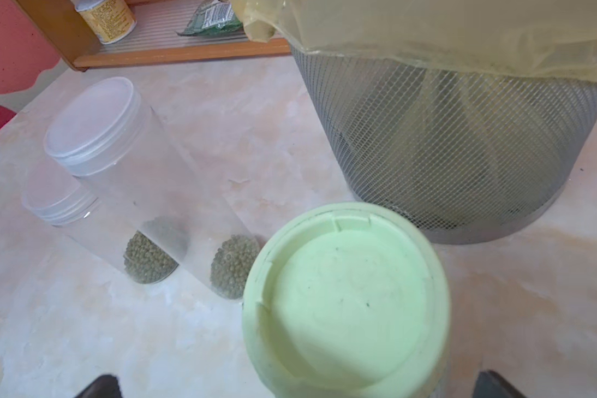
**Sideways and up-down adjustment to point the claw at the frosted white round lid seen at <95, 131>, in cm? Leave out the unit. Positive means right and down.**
-10.0, -3.0

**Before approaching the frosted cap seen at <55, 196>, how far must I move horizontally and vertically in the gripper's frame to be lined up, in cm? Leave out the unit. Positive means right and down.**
-17.0, 3.4

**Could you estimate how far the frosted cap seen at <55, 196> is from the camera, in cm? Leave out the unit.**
26.0

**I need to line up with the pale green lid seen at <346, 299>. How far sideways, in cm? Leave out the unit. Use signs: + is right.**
1.9

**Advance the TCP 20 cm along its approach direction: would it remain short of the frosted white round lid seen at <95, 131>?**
Nope

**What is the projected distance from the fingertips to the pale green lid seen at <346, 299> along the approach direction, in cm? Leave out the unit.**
4.0

